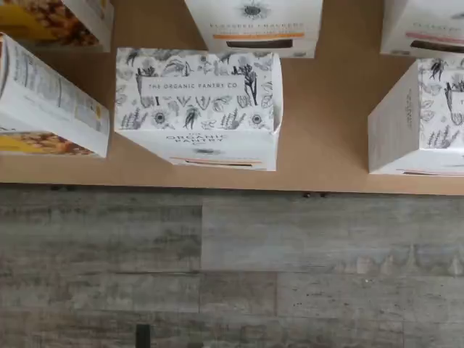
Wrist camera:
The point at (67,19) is 0.088 metres above the shelf.
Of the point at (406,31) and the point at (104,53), the point at (406,31) is higher.
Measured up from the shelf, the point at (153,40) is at 0.000 metres.
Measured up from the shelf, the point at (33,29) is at 0.067 metres.
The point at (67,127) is 0.101 metres above the shelf.
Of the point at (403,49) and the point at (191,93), the point at (403,49) is lower.
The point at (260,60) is 0.193 metres above the shelf.
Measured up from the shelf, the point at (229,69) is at 0.191 metres.
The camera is 0.488 metres above the shelf.
